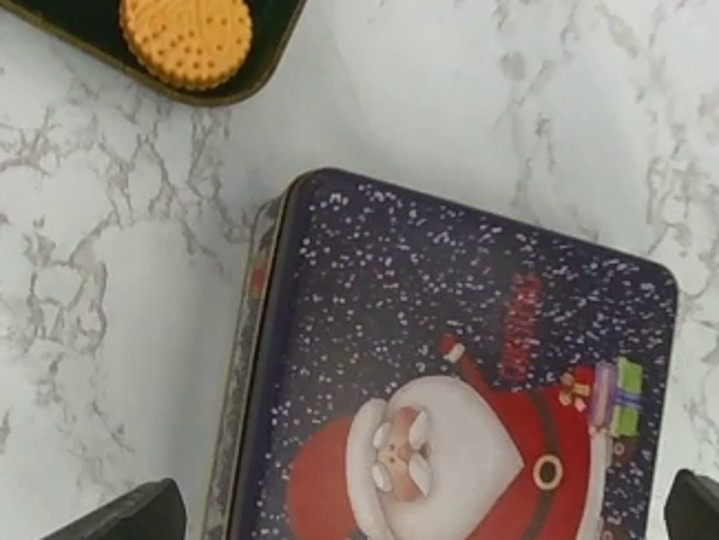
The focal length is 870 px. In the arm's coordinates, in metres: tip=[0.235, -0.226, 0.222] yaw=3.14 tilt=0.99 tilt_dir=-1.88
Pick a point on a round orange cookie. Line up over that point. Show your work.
Round orange cookie: pixel (184, 16)
Going straight down, the gripper lands at: (231, 466)
Gap right in the picture ≈ -0.013 m
Gap up in the picture ≈ 0.166 m
Picture right, in the arm's axes = (cos(yaw), sin(yaw)) = (cos(3.14), sin(3.14)) = (-1.000, 0.002)
Picture up, in the arm's axes = (-sin(yaw), cos(yaw)) = (-0.002, -1.000)
Move = gap right × picture right + gap up × picture up = -0.013 × (-1.000, 0.002) + 0.166 × (-0.002, -1.000) = (0.013, -0.166) m
New position = tip + move = (0.235, -0.226) + (0.013, -0.166) = (0.248, -0.392) m
Distance to move = √(0.013² + (-0.166)²) = 0.167 m
Lined up to begin with (within 0.02 m)? 0.167 ≥ 0.02, so no
